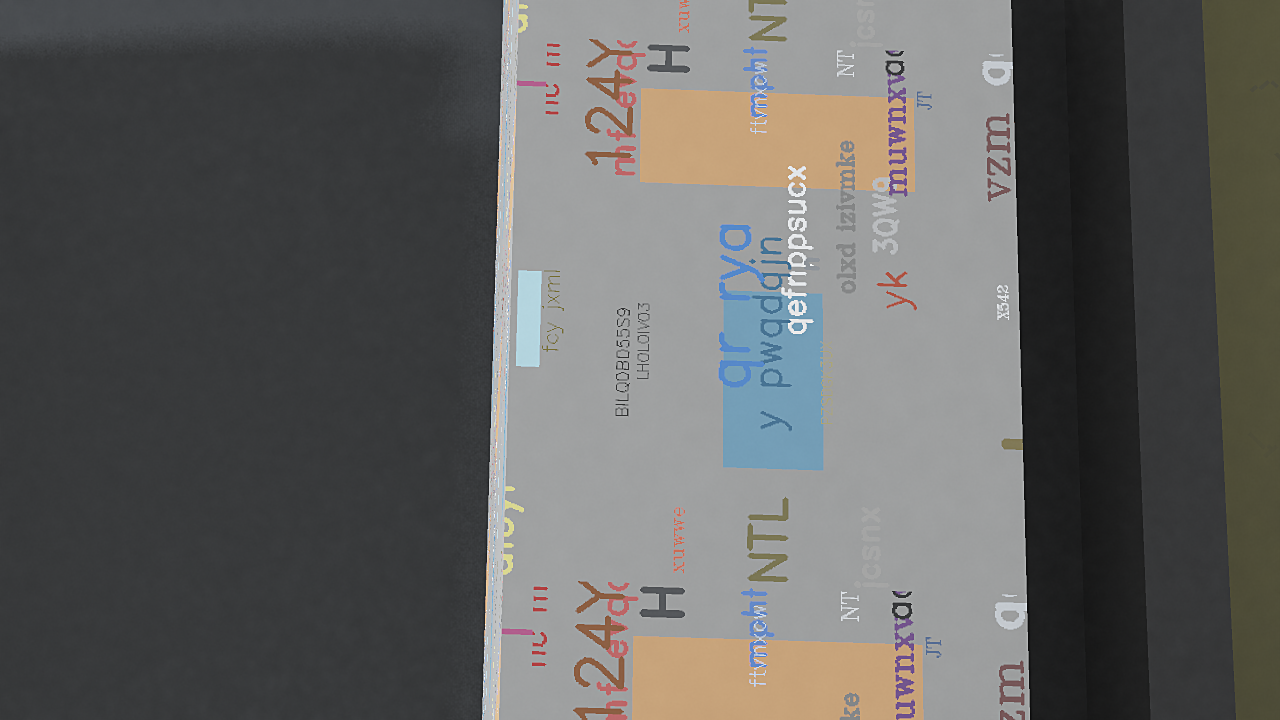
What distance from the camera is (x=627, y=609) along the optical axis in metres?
0.47

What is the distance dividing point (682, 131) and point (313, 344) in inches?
7.56

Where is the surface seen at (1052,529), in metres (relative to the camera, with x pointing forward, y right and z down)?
(0.665, 0.068, 0.028)

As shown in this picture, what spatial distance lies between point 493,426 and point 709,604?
16.0 centimetres

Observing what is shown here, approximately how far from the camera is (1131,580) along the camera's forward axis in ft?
1.97

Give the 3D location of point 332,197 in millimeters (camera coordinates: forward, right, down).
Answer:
(687, -52, -28)

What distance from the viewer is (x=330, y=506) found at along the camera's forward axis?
2.181 ft

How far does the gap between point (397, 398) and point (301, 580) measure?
1.40 inches

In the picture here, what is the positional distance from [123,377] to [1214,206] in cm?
18.7

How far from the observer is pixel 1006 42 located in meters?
0.50

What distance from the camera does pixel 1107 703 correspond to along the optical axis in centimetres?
62.6

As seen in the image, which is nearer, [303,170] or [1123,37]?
[1123,37]

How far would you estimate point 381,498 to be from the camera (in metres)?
0.67

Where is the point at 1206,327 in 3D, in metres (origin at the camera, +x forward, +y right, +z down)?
(0.601, 0.084, -0.005)

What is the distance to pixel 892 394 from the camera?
48.3cm

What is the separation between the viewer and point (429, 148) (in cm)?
69.1

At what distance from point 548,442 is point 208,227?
21.8 centimetres

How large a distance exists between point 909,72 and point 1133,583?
0.412 ft

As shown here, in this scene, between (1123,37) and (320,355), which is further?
(320,355)

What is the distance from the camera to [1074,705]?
65.3 centimetres
